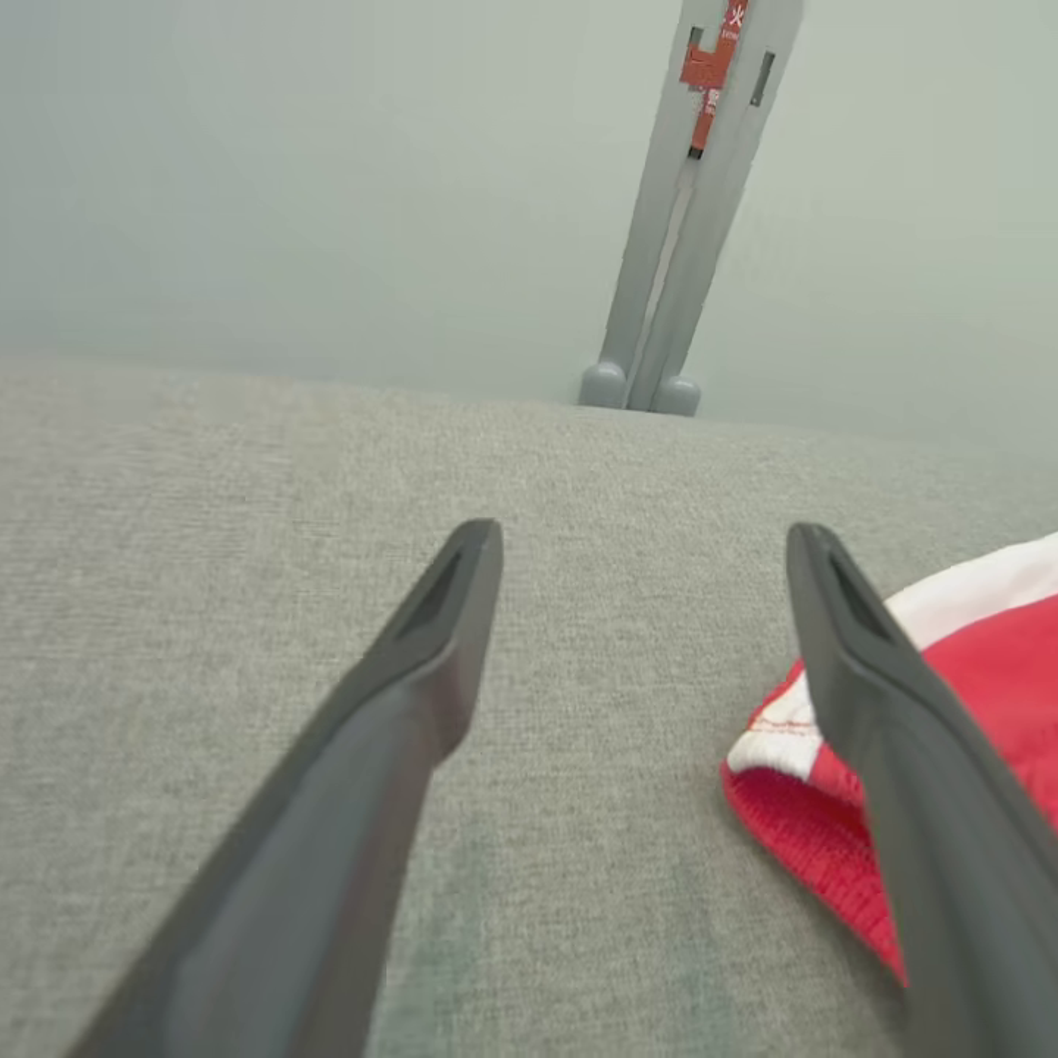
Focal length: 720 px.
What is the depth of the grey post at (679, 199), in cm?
57.0
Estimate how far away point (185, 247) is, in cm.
51.2
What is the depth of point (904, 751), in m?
0.074
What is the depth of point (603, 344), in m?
0.627
